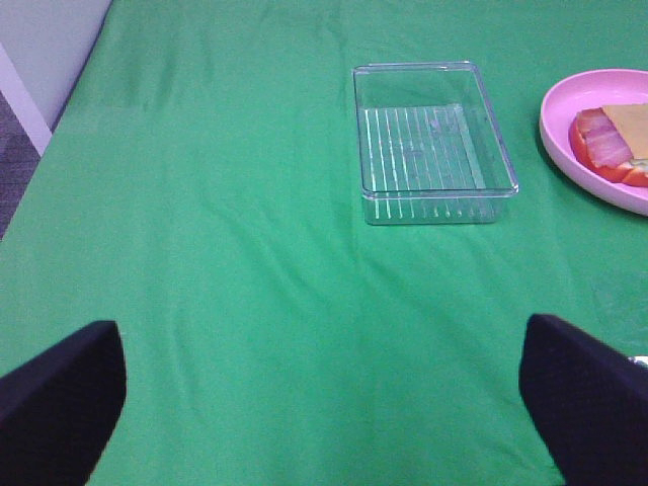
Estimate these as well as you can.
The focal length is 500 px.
Say the depth of the point at (510,255).
=> It's 437 mm away.
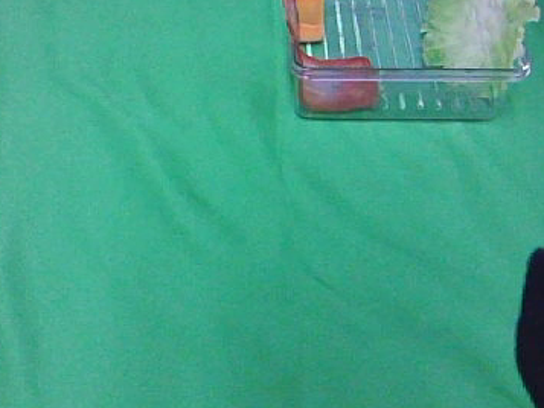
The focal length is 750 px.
Say the depth of the point at (51,367).
=> It's 370 mm away.
